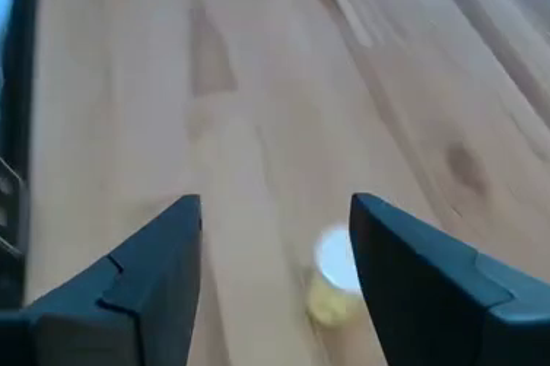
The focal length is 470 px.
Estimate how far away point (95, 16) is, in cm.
35.3
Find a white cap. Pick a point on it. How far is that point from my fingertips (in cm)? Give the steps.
Where the fingertips would meet: at (284, 211), depth ≈ 10.9 cm
White cap: at (334, 260), depth ≈ 17.9 cm
Ahead = object depth − fingertip depth = 17.9 − 10.9 = 7.0 cm
Right of the fingertips ≈ 2.6 cm
Down from the fingertips ≈ 3.1 cm
Straight-line distance = √(ahead² + right² + down²) = √(7.0² + 2.6² + 3.1²) = 8.1 cm
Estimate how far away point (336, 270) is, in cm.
17.7
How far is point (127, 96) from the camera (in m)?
0.31
